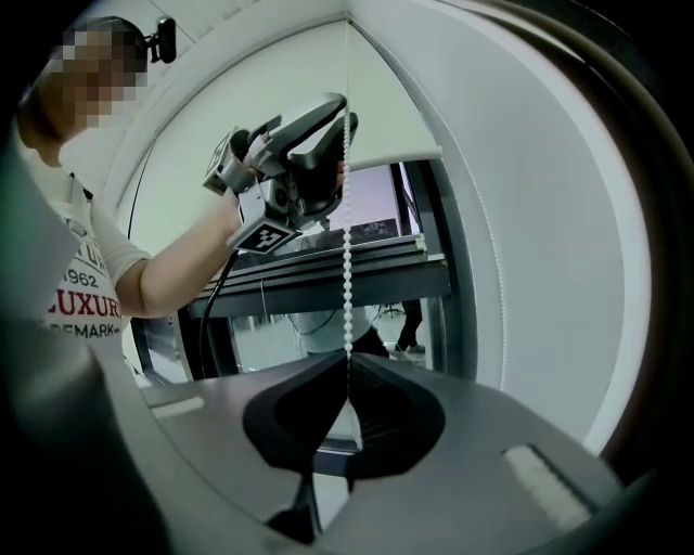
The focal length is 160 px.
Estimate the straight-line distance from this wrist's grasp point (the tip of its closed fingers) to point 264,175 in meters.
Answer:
0.19

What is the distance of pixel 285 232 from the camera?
16.9cm

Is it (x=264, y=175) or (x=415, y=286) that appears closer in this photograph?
(x=264, y=175)

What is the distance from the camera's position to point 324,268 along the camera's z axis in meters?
0.35

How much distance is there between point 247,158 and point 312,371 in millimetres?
197

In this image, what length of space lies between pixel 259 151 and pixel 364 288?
28.6 cm

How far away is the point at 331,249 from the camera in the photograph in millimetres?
360

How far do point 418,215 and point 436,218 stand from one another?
1.47 inches

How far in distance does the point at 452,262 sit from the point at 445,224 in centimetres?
7.3

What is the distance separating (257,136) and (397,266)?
29.2 cm

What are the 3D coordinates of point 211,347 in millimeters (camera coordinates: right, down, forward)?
(-601, 317, 551)

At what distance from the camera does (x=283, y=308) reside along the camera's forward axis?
0.38m

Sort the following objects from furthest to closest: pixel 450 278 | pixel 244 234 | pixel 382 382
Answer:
1. pixel 450 278
2. pixel 244 234
3. pixel 382 382

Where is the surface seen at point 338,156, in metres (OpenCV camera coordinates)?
(-0.013, -0.132, 0.160)

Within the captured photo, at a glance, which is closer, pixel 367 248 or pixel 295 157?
pixel 295 157

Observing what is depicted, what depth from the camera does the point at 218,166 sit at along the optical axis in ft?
0.39

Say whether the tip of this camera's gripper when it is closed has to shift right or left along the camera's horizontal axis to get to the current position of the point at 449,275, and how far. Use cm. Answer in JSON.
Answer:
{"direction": "right", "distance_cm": 20.5}

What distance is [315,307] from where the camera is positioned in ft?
1.18

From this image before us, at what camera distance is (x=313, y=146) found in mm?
136

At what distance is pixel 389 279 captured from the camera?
0.33 metres

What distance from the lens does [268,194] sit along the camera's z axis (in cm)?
13.4

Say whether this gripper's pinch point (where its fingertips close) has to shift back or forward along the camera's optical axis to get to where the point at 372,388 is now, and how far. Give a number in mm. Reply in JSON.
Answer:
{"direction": "back", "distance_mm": 28}

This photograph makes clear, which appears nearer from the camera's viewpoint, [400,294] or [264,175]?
[264,175]

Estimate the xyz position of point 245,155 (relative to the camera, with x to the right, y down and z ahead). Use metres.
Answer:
(-0.112, -0.127, 0.134)

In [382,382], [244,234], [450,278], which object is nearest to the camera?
[382,382]

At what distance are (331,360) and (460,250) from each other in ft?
0.93

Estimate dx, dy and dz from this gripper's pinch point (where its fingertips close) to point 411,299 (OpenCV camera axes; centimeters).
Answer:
(13.1, -0.2, 21.4)
